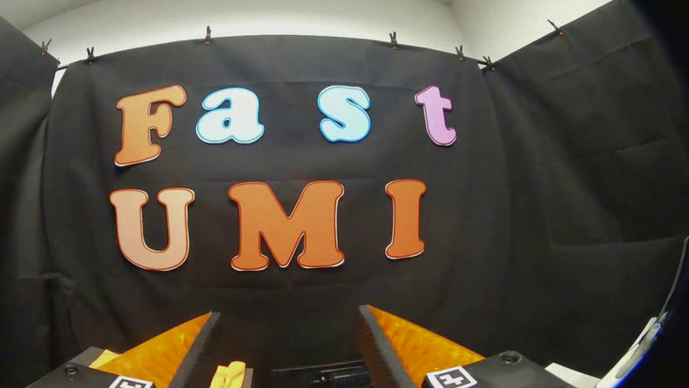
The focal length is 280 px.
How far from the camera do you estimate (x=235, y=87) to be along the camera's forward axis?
0.916 meters

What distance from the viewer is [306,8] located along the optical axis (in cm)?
122.4

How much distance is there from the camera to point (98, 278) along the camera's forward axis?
67.3 cm

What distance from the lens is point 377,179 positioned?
3.352ft

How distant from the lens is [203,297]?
0.793 m

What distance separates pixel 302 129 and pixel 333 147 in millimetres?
132

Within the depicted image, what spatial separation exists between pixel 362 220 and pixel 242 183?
1.431 feet

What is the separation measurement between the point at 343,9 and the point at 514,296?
1962 mm

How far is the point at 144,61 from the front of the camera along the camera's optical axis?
810 mm

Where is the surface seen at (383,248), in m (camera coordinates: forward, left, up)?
(0.997, -0.147, -0.222)

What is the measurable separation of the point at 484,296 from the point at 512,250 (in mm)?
281

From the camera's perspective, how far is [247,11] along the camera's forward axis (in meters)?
1.111

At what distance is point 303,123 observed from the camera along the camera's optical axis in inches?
38.24

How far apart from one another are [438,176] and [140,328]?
4.367ft

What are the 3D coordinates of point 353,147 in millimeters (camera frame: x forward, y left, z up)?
(1012, -35, 191)

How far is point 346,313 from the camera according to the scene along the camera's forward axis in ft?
3.050

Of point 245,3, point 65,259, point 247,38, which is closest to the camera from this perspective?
point 65,259

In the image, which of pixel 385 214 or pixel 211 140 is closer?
pixel 211 140

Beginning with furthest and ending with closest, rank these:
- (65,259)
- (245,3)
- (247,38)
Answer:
(245,3) → (247,38) → (65,259)

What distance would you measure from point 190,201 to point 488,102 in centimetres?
148.5

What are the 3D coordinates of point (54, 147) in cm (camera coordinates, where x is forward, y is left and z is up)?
(63.4, 110.6, 21.7)

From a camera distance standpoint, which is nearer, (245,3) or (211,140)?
(211,140)

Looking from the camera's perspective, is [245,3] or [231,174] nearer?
[231,174]
